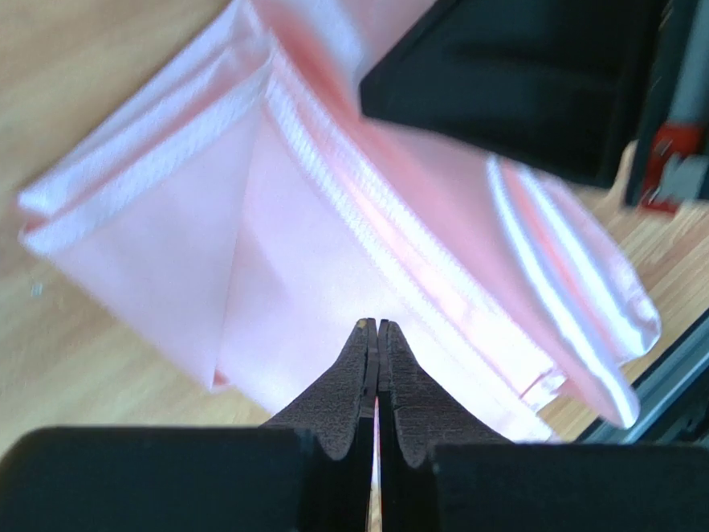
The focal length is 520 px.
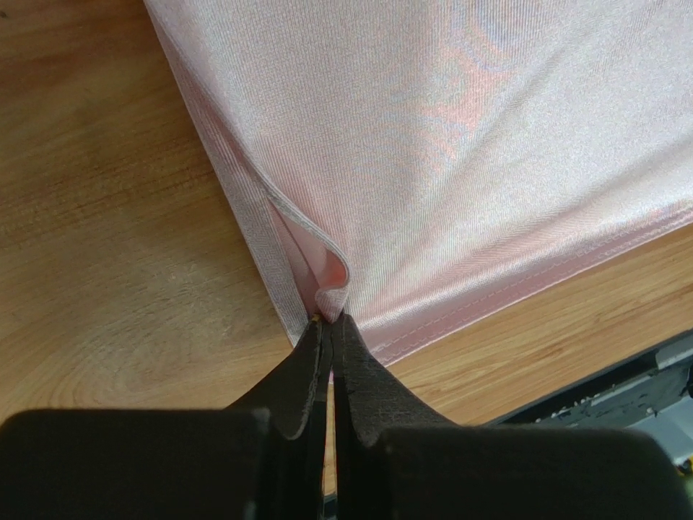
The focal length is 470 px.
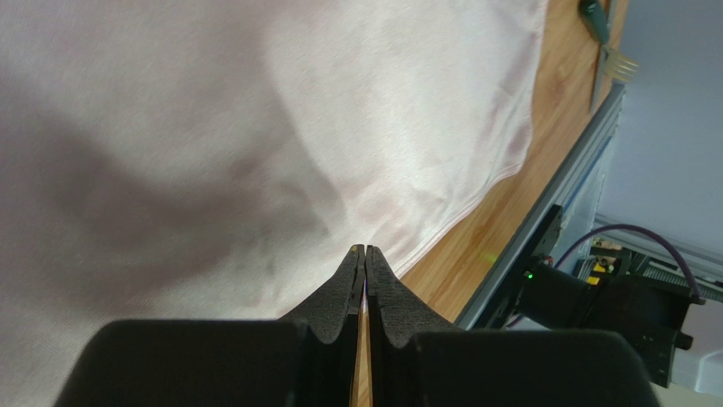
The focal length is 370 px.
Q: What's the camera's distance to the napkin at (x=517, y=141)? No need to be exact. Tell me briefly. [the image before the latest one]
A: About 0.13 m.
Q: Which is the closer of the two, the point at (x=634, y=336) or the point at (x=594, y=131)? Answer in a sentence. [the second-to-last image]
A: The point at (x=594, y=131) is nearer the lens.
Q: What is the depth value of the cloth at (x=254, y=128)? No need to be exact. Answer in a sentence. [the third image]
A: I'd say 0.12 m.
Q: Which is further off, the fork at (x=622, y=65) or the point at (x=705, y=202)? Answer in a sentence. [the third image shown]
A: The point at (x=705, y=202) is more distant.
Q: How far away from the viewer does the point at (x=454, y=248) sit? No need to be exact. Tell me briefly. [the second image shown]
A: Looks like 0.15 m.
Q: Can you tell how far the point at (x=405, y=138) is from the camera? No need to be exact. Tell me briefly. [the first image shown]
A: 0.20 m.
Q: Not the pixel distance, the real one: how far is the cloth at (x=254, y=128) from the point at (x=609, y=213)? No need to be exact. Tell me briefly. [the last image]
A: Looks like 0.72 m.
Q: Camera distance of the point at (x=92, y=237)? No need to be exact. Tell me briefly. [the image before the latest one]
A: Around 0.10 m.
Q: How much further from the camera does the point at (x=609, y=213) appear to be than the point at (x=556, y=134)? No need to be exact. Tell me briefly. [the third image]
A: Just about 0.31 m.
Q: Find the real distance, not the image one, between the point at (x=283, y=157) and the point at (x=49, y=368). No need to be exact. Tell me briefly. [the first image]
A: Estimated: 0.10 m.
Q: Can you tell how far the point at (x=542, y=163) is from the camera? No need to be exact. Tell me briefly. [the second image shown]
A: Depth: 0.14 m.
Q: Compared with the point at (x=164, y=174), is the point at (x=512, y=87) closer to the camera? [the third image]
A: no
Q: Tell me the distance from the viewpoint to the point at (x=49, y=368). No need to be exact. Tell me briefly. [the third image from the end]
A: 0.17 m, roughly.
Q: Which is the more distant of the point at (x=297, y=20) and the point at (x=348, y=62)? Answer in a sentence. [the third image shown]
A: My answer is the point at (x=348, y=62).
